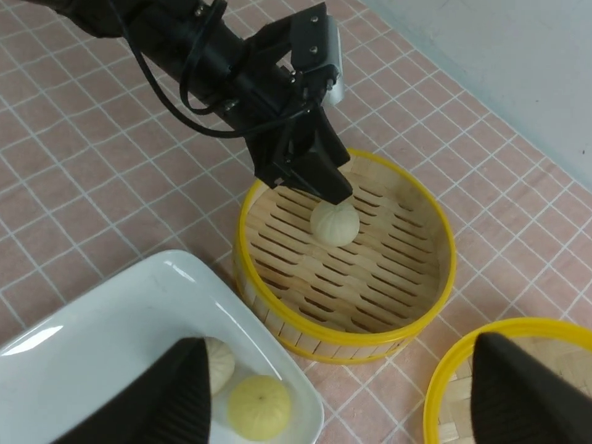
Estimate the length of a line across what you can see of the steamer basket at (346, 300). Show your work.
Physical size ≈ 23.0 cm
Opposite edges: (240, 296), (448, 225)
Size in the image = √((448 − 240)² + (296 − 225)²) = 220 px
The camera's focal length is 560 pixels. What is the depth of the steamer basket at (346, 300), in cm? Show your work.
Distance = focal length × physical size / size in the image = 560 × 23.0 / 220 = 58.5 cm
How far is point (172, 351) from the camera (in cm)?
10.9
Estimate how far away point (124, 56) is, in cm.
72.5
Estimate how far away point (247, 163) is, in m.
0.669
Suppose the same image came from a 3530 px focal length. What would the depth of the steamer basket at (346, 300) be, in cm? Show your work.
Distance = focal length × physical size / size in the image = 3530 × 23.0 / 220 = 369.0 cm
